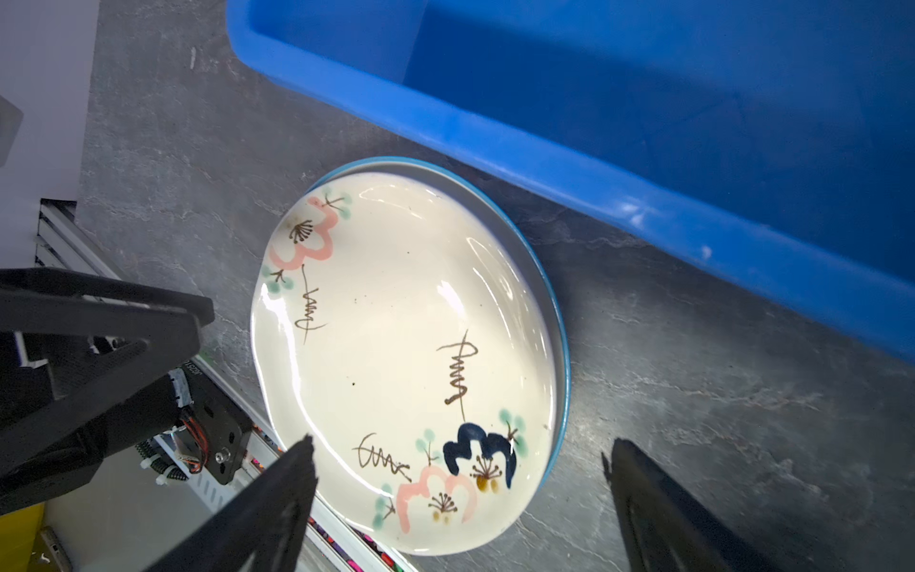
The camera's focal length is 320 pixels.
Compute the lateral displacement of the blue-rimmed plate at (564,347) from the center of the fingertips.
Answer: In the left-right direction, the blue-rimmed plate at (564,347) is displaced from the claw by 4.7cm to the right.
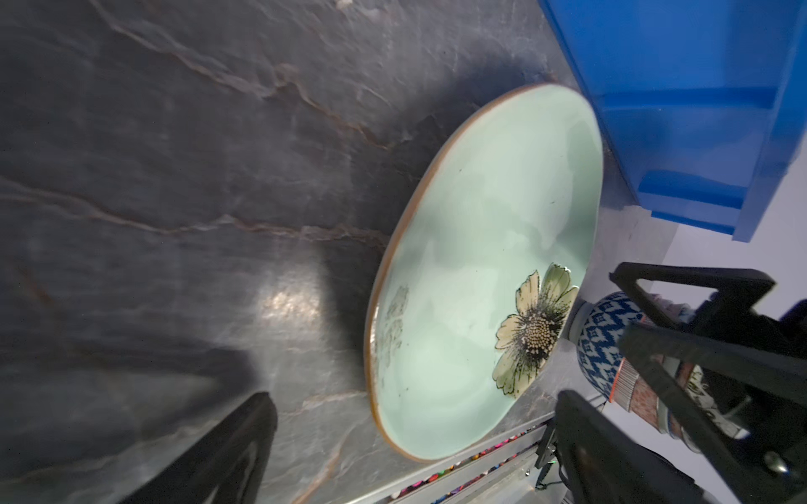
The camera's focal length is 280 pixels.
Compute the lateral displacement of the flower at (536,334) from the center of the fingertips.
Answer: In the left-right direction, the flower at (536,334) is displaced from the claw by 10.0cm to the right.
